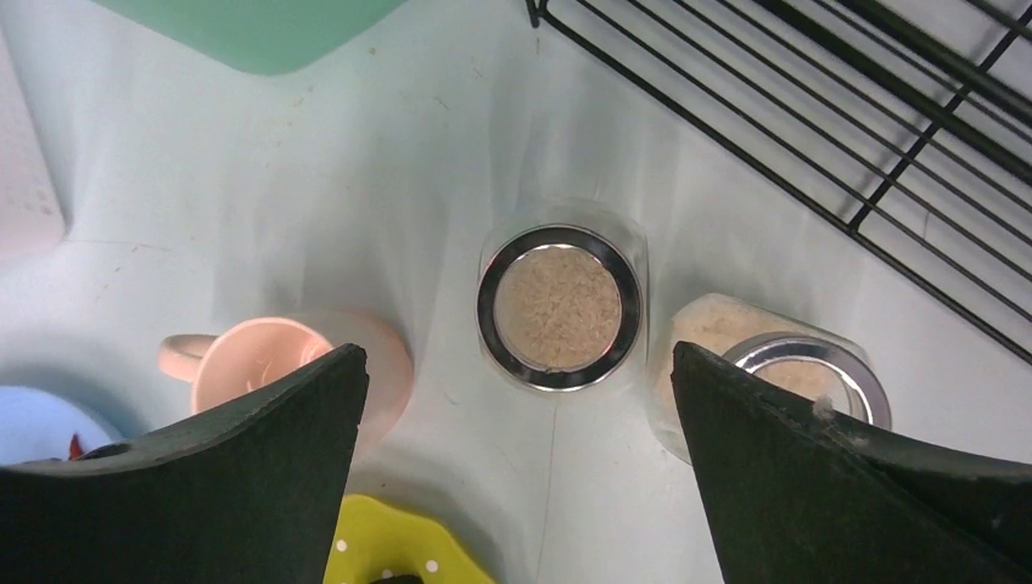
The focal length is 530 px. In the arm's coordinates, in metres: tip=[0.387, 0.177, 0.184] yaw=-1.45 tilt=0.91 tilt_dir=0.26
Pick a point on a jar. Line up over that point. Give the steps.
Jar: at (564, 258)
Going straight down, the gripper lands at: (546, 339)
Gap right in the image ≈ 0.007 m
Gap up in the image ≈ 0.032 m
Image right, in the arm's axes = (cos(yaw), sin(yaw)) = (cos(-1.45), sin(-1.45)) = (0.121, -0.993)
Image up, in the arm's axes = (-sin(yaw), cos(yaw)) = (0.993, 0.121)
Move = gap right · image right + gap up · image up = 0.007 · (0.121, -0.993) + 0.032 · (0.993, 0.121) = (0.033, -0.003) m
New position = tip + move = (0.387, 0.177) + (0.033, -0.003) = (0.420, 0.174) m
Length of the move = √(0.033² + (-0.003)²) = 0.033 m
Lined up to begin with (within 0.02 m)? 0.033 ≥ 0.02, so no
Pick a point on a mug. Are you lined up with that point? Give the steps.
Mug: at (230, 364)
Going straight down, the gripper lands at: (546, 339)
Gap right in the image ≈ -0.165 m
Gap up in the image ≈ -0.017 m
Image right, in the arm's axes = (cos(yaw), sin(yaw)) = (cos(-1.45), sin(-1.45)) = (0.121, -0.993)
Image up, in the arm's axes = (-sin(yaw), cos(yaw)) = (0.993, 0.121)
Move = gap right · image right + gap up · image up = -0.165 · (0.121, -0.993) + (-0.017) · (0.993, 0.121) = (-0.037, 0.162) m
New position = tip + move = (0.387, 0.177) + (-0.037, 0.162) = (0.350, 0.339) m
Length of the move = √((-0.037)² + 0.162²) = 0.166 m
Lined up (within 0.02 m)? 0.166 ≥ 0.02, so no
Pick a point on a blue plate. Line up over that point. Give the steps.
Blue plate: at (44, 419)
Going straight down, the gripper lands at: (546, 339)
Gap right in the image ≈ -0.364 m
Gap up in the image ≈ -0.069 m
Image right, in the arm's axes = (cos(yaw), sin(yaw)) = (cos(-1.45), sin(-1.45)) = (0.121, -0.993)
Image up, in the arm's axes = (-sin(yaw), cos(yaw)) = (0.993, 0.121)
Move = gap right · image right + gap up · image up = -0.364 · (0.121, -0.993) + (-0.069) · (0.993, 0.121) = (-0.113, 0.353) m
New position = tip + move = (0.387, 0.177) + (-0.113, 0.353) = (0.274, 0.530) m
Length of the move = √((-0.113)² + 0.353²) = 0.371 m
Lined up to begin with (within 0.02 m)? 0.371 ≥ 0.02, so no
